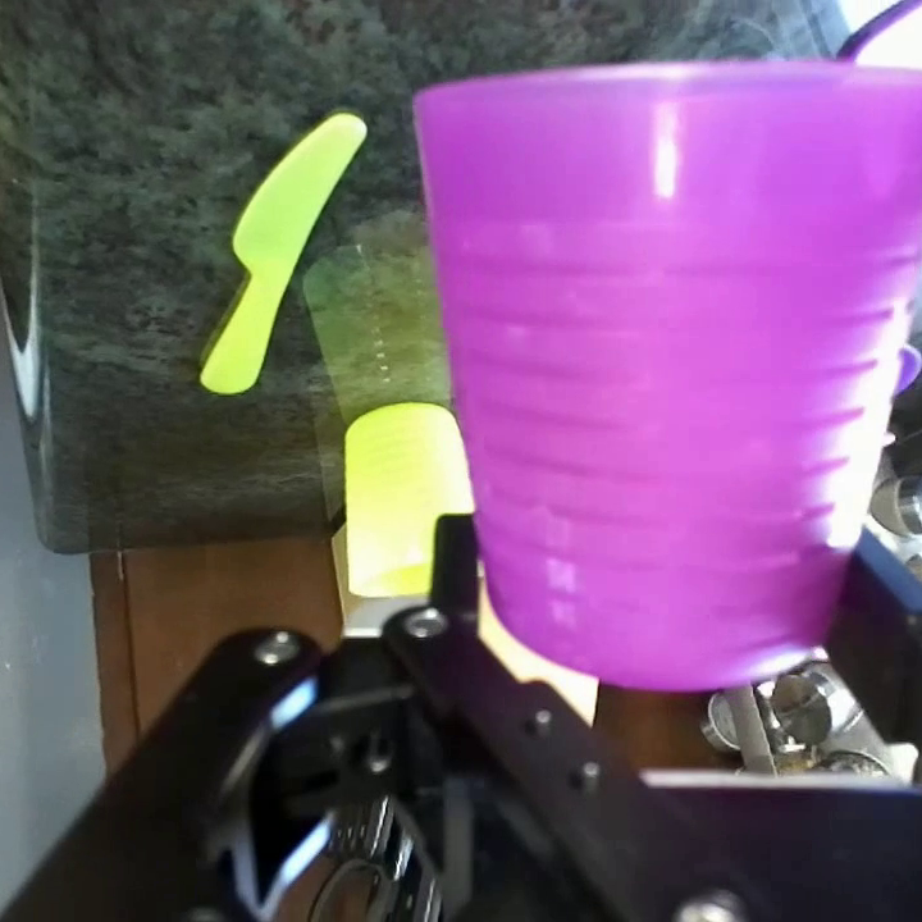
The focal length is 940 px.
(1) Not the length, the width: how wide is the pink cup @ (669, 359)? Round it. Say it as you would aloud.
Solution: six centimetres
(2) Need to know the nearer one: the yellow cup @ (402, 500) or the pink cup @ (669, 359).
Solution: the pink cup
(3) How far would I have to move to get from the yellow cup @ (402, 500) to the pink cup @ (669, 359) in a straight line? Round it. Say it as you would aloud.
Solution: thirty-four centimetres
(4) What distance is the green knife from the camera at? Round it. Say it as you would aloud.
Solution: thirty-two centimetres
